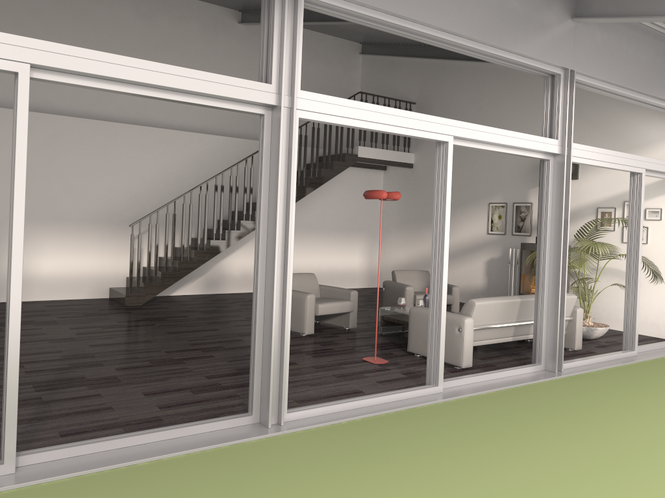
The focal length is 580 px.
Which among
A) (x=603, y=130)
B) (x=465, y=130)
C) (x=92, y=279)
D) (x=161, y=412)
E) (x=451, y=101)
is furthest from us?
(x=451, y=101)

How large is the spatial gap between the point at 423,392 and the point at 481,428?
0.73 m

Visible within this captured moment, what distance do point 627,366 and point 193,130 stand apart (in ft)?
28.8

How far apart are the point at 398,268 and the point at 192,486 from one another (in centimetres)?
987

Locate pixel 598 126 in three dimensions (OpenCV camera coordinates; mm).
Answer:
(4134, -1557, 8946)

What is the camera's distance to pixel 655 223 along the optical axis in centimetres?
819

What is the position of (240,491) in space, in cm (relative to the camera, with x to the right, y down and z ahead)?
(-48, 140, 303)

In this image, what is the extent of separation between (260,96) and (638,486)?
10.8 ft

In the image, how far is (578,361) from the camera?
608 cm

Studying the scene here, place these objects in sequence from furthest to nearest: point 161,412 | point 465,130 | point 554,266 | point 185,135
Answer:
point 185,135 > point 554,266 > point 465,130 > point 161,412

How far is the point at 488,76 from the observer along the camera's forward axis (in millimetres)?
10773

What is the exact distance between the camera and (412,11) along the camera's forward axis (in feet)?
14.9

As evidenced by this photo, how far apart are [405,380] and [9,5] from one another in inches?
361

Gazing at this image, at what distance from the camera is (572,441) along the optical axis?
3.94m

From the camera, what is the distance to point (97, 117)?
10587mm

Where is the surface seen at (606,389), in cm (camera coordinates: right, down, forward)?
(253, 150, 531)

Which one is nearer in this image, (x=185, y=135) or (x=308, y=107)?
(x=308, y=107)

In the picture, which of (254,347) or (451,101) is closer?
(254,347)

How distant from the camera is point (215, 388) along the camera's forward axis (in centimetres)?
486

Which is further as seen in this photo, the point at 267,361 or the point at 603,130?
the point at 603,130

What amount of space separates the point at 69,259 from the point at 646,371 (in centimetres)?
841

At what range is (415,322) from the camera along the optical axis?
20.7 ft

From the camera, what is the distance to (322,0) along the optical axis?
4114 mm
